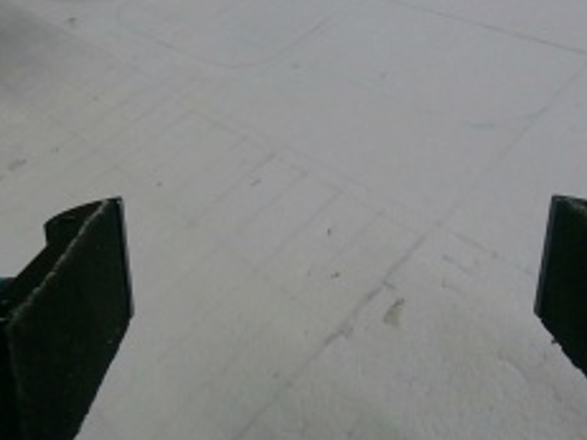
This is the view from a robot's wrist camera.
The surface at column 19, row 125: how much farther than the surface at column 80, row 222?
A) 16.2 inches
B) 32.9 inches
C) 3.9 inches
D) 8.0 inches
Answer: D
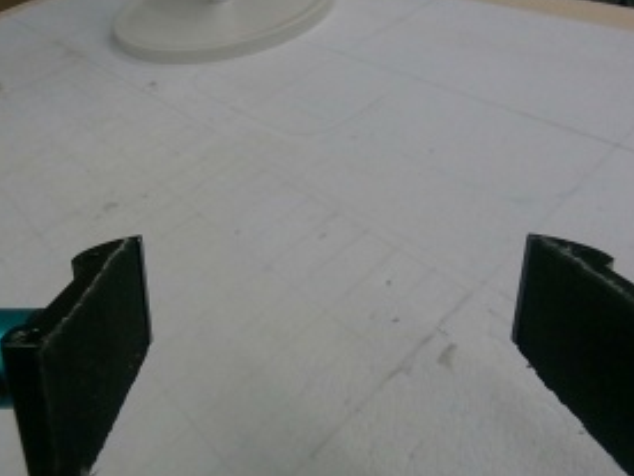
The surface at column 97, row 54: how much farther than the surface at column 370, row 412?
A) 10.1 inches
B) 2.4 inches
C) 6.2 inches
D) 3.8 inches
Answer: A
